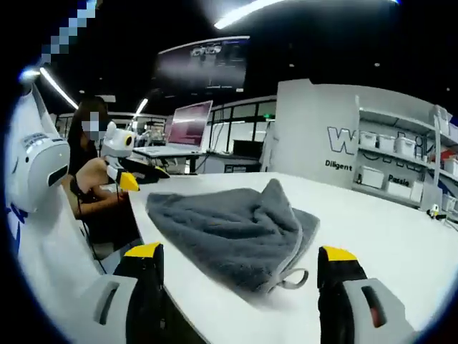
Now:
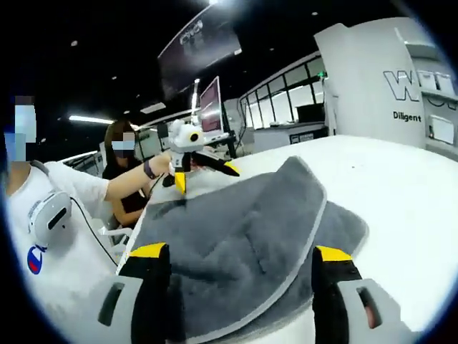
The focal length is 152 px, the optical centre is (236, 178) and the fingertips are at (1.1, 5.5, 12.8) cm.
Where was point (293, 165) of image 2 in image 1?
[275, 185]
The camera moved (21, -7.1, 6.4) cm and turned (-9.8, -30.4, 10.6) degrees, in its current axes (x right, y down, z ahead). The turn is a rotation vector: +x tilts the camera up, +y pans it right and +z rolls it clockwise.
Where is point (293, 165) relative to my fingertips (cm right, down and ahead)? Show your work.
In image 1: (275, 185)
Lens distortion: small
Corrected for the turn = (275, 185) rotated by (9.8, 30.4, -10.6) degrees = (386, 136)
Shift in x = 386 - 293 = 93 px
Pixels from centre = 386 - 236 = 150 px
Depth = (focal length · move right - pixels from centre · move ahead) / shift = (152 · 21 - 150 · 6.4) / 93 = (3192 - 960) / 93 = 2232 / 93 = 24.0 cm
Right of the camera ≈ 9.3 cm
Down from the camera ≈ -2.0 cm
Offset = (right, down, depth) - fingertips = (9.3, -2.0, 24.0) - (1.1, 5.5, 12.8) = (8.2, -7.5, 11.2) cm
Between the fingers? no
